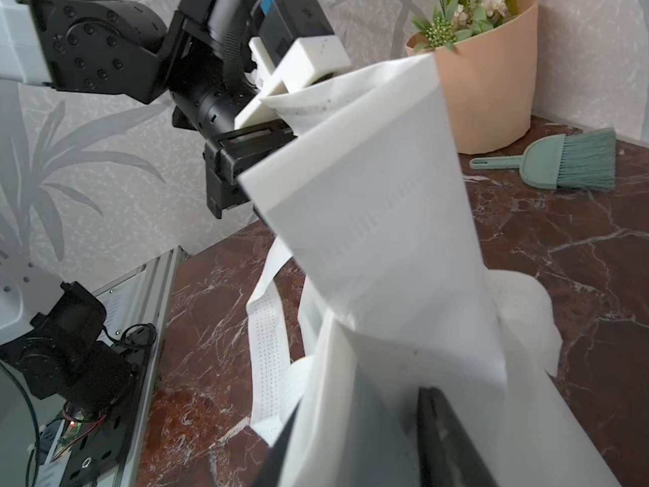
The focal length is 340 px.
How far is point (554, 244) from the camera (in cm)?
38.6
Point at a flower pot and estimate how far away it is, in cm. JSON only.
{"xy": [487, 72], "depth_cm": 47.7}
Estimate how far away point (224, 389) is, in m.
0.392
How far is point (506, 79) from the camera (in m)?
0.489
